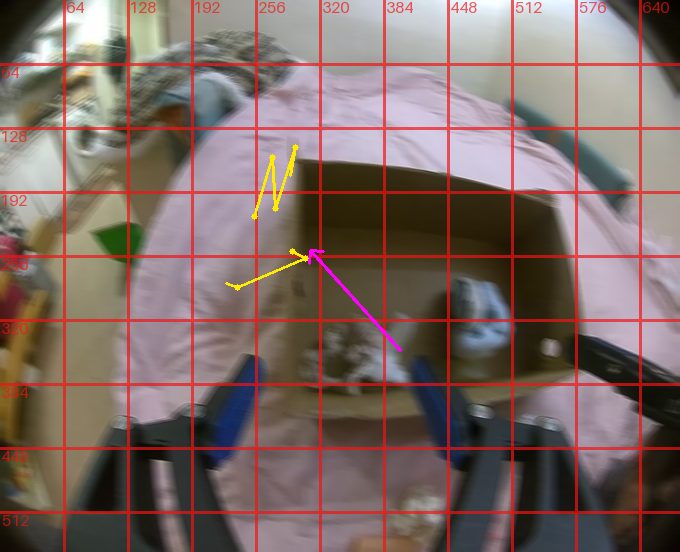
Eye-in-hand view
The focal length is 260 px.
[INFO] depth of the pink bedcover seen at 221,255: 30 centimeters
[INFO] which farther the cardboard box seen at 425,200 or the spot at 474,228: The spot at 474,228
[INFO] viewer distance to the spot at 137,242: 81 centimeters
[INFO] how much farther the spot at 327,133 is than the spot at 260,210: 21 centimeters
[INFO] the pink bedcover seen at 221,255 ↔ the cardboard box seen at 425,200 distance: 24 centimeters
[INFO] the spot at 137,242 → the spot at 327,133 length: 83 centimeters
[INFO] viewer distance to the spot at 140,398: 21 centimeters
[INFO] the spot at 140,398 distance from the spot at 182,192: 29 centimeters
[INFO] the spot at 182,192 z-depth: 33 centimeters
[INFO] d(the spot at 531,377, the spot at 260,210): 41 centimeters
